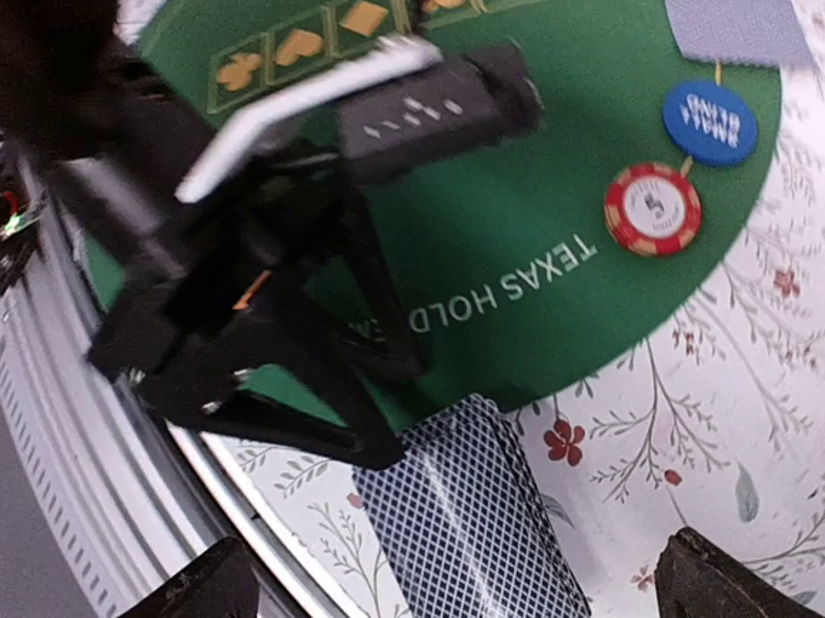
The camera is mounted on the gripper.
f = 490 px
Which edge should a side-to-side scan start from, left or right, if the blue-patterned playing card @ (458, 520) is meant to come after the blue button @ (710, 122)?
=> Right.
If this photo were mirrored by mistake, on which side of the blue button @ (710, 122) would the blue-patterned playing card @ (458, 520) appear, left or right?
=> Right.
